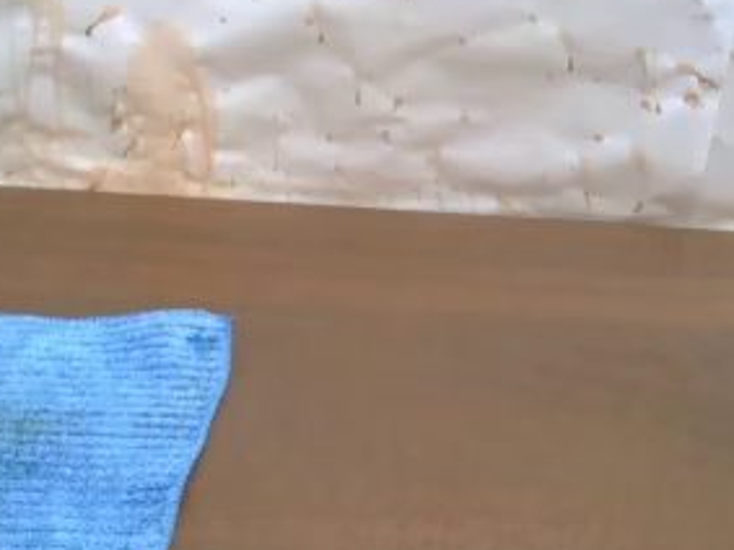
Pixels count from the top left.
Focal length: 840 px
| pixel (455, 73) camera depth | 23.0 inches |
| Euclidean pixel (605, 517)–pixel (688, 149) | 13.7 inches |
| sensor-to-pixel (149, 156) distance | 23.9 inches |
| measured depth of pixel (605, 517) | 13.8 inches |
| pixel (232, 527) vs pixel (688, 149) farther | pixel (688, 149) |
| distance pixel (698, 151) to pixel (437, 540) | 15.8 inches |
